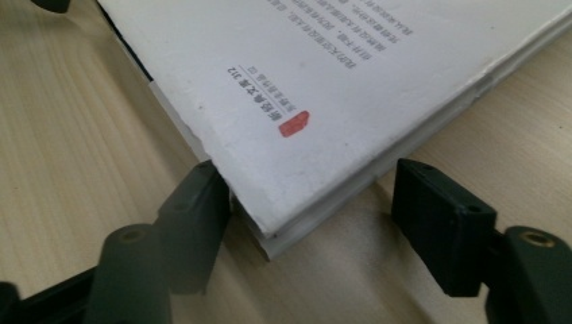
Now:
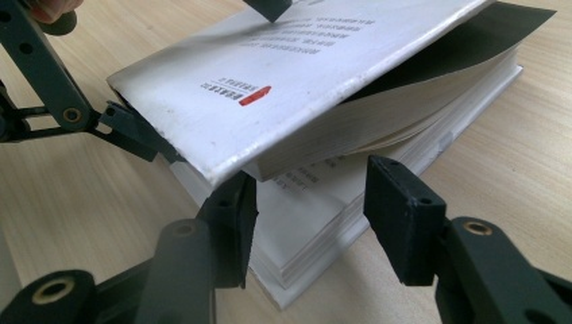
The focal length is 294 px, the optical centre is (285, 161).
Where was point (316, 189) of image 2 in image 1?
hidden
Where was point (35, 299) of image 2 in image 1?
on the gripper
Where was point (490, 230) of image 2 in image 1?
on the gripper
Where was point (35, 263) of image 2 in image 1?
out of view
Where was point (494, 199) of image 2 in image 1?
[533, 157]
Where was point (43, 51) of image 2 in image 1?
moved
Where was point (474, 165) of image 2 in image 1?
[512, 117]
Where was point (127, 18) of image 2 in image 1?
out of view
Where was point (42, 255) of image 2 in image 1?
out of view
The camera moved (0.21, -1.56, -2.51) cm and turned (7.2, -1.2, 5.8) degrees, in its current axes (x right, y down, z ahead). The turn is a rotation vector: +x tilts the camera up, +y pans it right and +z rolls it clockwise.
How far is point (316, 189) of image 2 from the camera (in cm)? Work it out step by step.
Match in image 1: hidden, so can't triangulate
Estimated depth ≈ 12.8 cm
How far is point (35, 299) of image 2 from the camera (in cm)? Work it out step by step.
Match in image 1: it moves with the camera, so can't triangulate
Estimated depth ≈ 4.7 cm
